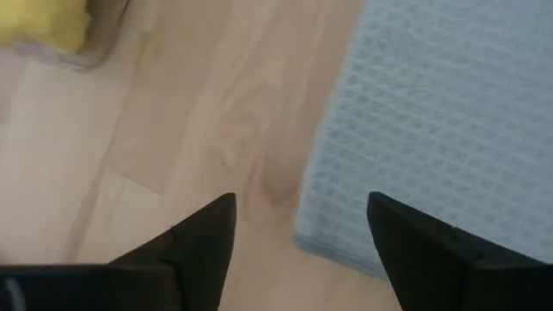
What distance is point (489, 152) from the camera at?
129 millimeters.
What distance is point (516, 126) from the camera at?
126 millimeters.
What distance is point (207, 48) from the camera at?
164 millimeters.
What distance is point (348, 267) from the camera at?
146 millimeters.
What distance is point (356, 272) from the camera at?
145 millimeters.
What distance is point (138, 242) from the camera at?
179 millimeters.
